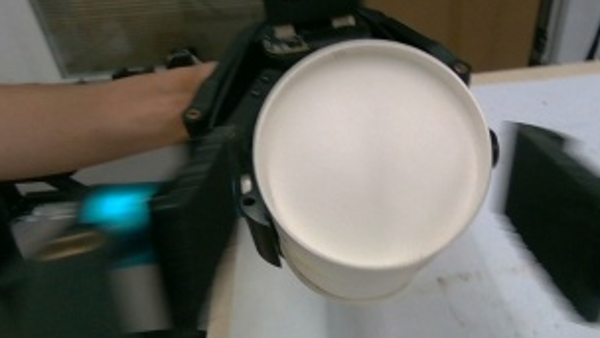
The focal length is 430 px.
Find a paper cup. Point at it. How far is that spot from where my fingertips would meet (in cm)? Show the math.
Where the fingertips would meet: at (370, 202), depth ≈ 11.2 cm
Paper cup: at (374, 143), depth ≈ 9.7 cm
Ahead = object depth - fingertip depth = 9.7 - 11.2 = -1.5 cm
Right of the fingertips ≈ -0.1 cm
Down from the fingertips ≈ -1.4 cm
Straight-line distance = √(ahead² + right² + down²) = √((-1.5)² + (-0.1)² + (-1.4)²) = 2.1 cm
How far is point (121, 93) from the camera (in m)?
0.325
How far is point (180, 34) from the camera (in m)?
1.994
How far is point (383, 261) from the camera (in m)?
0.090
